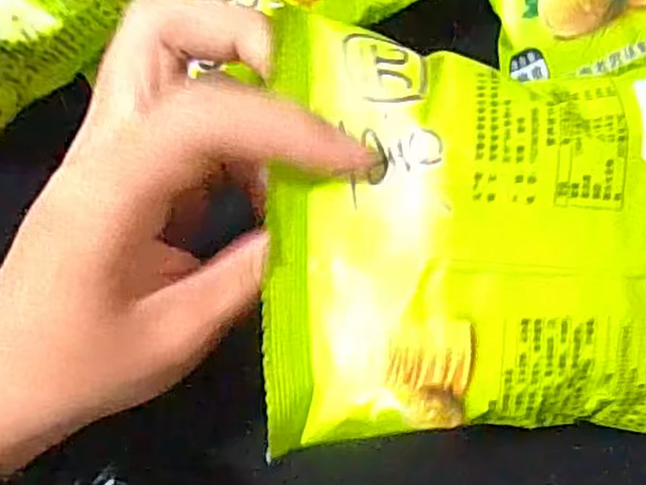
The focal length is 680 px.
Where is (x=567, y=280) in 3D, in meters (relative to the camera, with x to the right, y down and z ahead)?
(0.065, 0.010, 0.175)

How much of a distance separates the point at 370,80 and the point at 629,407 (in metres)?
0.12

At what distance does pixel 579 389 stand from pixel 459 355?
37mm

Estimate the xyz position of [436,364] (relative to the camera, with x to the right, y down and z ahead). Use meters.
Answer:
(0.031, 0.033, 0.180)

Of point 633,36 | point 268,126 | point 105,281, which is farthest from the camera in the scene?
point 633,36

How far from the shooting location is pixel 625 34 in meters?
0.25

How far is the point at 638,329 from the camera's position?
0.18m

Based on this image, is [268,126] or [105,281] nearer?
[268,126]

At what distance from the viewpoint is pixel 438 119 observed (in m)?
0.18

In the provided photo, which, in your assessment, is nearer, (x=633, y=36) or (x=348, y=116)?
(x=348, y=116)

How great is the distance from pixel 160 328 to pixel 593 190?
12.7cm

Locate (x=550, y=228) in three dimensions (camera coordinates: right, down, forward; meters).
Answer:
(0.060, -0.004, 0.175)

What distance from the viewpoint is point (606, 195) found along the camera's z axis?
0.17m

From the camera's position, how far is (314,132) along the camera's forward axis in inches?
6.86

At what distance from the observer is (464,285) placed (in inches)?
6.98

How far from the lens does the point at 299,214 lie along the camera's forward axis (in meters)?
0.20

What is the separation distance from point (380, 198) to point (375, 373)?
4.7cm

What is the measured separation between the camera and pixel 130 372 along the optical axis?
20.5 centimetres

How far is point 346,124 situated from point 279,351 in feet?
0.21

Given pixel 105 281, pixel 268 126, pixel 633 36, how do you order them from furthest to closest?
pixel 633 36
pixel 105 281
pixel 268 126

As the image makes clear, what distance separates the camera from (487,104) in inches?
7.09

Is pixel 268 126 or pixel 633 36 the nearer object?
pixel 268 126

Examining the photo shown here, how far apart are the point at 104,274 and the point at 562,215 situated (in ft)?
0.40
